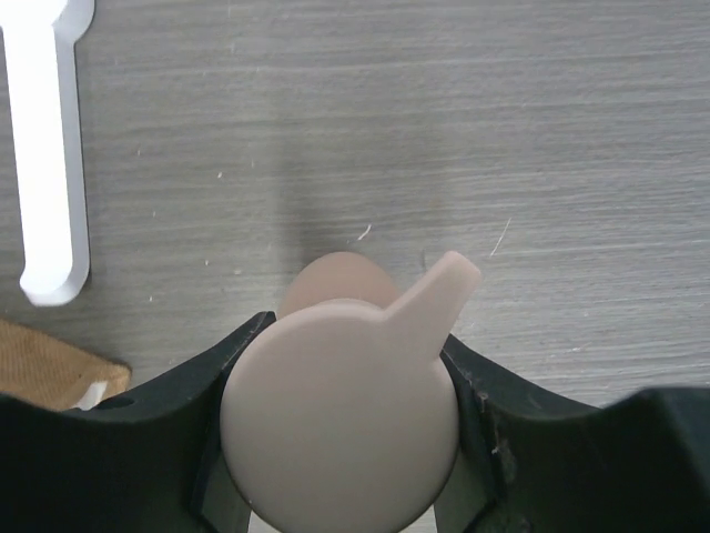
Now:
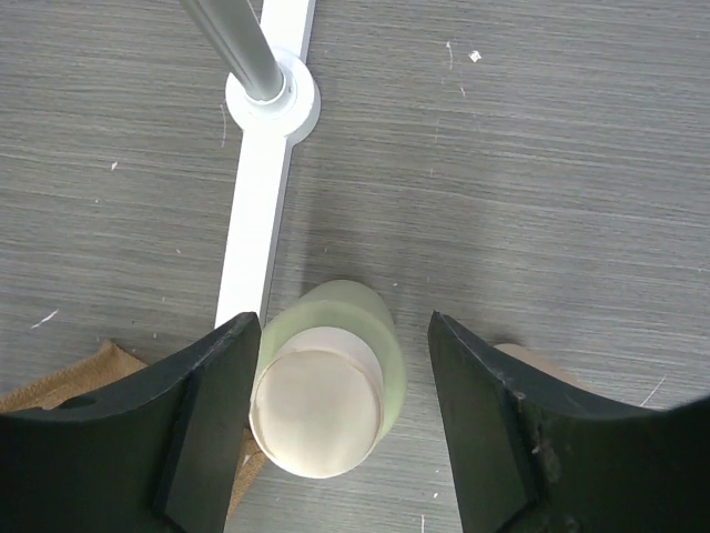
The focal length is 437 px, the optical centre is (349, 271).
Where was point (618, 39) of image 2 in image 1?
out of view
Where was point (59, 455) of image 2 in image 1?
on the gripper
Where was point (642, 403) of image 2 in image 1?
[493, 251]
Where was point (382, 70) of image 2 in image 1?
out of view
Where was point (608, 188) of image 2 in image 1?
[417, 34]
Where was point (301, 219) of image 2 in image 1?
[104, 124]
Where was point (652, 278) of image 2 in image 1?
[479, 121]
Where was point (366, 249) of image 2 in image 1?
[181, 143]
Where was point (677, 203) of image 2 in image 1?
[488, 40]
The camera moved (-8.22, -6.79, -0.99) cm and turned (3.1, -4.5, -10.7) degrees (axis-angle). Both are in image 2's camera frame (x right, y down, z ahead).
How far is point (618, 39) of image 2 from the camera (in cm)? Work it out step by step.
Same point in image 1: out of view, so can't triangulate
Estimated depth: about 28.4 cm
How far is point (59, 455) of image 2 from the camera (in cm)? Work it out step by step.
Same point in image 1: it moves with the camera, so can't triangulate
Estimated depth: about 5.1 cm
